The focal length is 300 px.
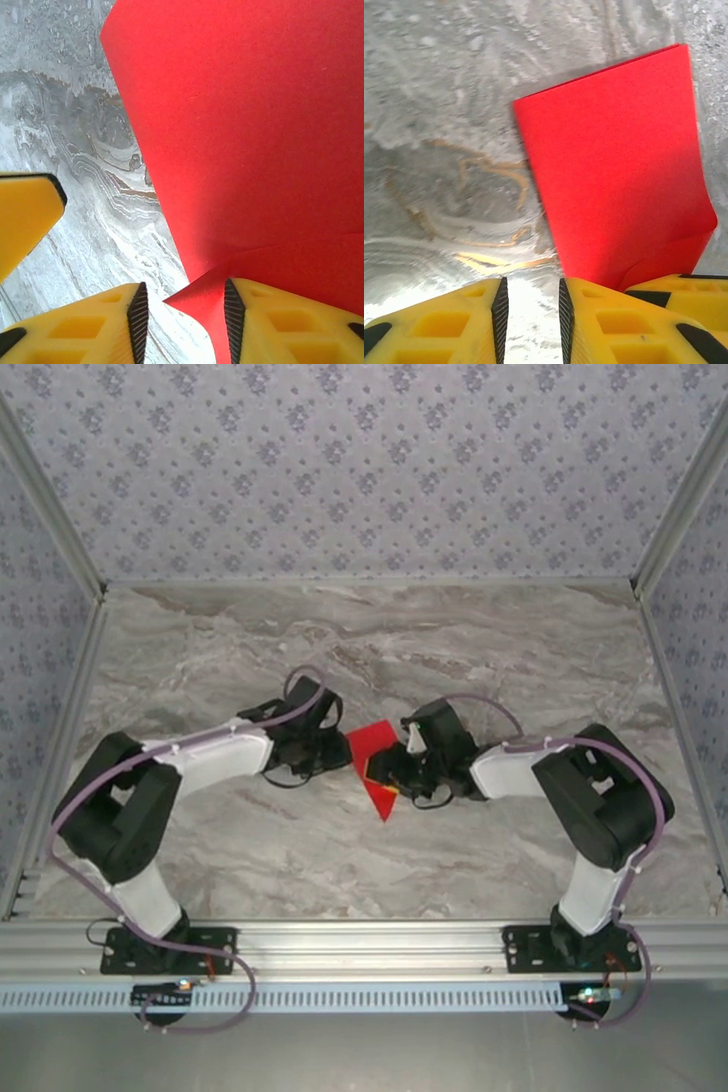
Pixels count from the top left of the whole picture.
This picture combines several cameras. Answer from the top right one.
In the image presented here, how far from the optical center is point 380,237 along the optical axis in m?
0.097

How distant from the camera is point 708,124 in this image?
16.3cm

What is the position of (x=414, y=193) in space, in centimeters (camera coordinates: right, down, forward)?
(-4.5, 0.4, 10.0)

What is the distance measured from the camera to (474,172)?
10.9 cm

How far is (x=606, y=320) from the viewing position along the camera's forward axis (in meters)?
0.071

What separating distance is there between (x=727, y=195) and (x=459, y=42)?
170 millimetres

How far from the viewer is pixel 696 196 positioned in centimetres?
16.6

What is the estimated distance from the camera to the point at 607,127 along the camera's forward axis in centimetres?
13.1

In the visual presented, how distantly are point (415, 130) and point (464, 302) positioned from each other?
2.29 inches

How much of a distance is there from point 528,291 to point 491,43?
0.328ft

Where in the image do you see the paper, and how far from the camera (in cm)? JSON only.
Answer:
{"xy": [617, 167], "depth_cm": 13.7}

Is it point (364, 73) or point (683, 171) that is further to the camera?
point (683, 171)

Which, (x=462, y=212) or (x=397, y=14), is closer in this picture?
(x=397, y=14)

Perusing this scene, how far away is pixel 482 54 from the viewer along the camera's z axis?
4.04 inches

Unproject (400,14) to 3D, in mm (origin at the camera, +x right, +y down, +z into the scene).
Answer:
(-45, -52, 89)

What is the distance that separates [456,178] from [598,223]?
68 mm

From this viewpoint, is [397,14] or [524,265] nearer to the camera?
[397,14]

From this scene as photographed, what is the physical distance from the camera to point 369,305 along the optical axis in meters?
0.099
